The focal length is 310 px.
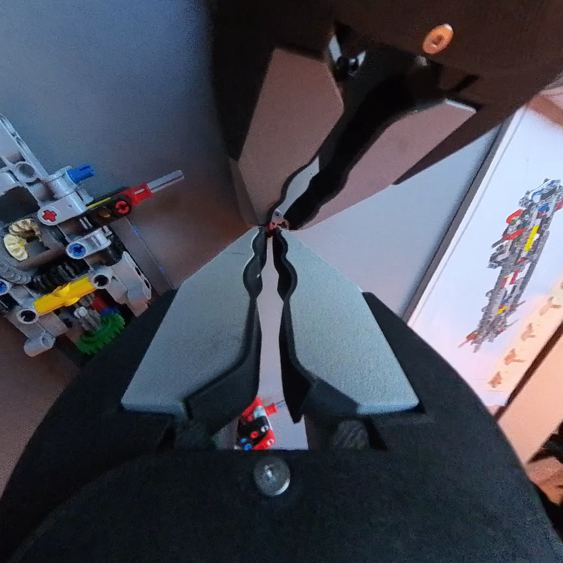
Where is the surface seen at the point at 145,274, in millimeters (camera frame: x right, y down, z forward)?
(-69, -4, 152)

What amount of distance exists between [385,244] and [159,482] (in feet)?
0.622

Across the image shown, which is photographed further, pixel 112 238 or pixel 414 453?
pixel 112 238

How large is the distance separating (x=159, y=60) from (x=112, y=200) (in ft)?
0.203

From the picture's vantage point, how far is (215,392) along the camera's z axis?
68 mm

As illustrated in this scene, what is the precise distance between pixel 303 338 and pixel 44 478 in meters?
0.057

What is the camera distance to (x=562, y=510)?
1520 millimetres

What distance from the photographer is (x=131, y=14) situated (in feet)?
0.362

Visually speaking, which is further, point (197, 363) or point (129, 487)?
point (197, 363)

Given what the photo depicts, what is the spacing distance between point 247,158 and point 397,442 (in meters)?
0.089

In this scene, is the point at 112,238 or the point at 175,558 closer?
the point at 175,558

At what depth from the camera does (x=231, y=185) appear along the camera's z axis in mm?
155

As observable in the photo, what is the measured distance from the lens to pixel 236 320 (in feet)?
0.281

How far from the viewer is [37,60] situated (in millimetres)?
108

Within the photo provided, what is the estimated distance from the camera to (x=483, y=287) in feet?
0.845

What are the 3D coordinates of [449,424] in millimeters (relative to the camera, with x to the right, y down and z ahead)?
(33, 28, 64)

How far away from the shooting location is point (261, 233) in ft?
0.421

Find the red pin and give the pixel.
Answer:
(273, 225)
